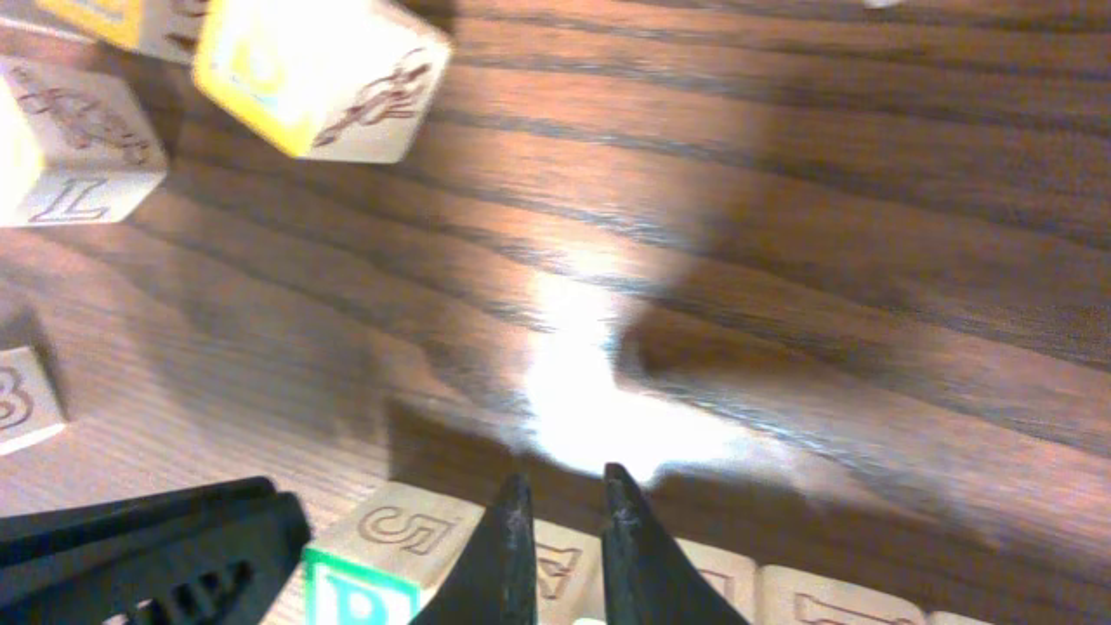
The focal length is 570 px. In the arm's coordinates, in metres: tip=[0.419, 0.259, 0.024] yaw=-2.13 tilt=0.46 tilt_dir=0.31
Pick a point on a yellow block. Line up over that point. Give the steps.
Yellow block: at (122, 25)
Where the gripper would land: (599, 451)
Offset right in the image ≈ -0.089 m
Offset up in the image ≈ 0.087 m
Image right, in the arm's axes = (cos(yaw), sin(yaw)) = (cos(-2.13), sin(-2.13)) = (-0.531, -0.848)
Image up, in the arm's axes = (-sin(yaw), cos(yaw)) = (0.848, -0.531)
Move = offset right × image right + offset up × image up = -0.089 × (-0.531, -0.848) + 0.087 × (0.848, -0.531) = (0.121, 0.029) m
Target = tip + move = (0.419, 0.259) + (0.121, 0.029) = (0.540, 0.288) m
Distance to move = √(0.121² + 0.029²) = 0.124 m
Already lined up (within 0.02 m)? 0.124 ≥ 0.02, so no
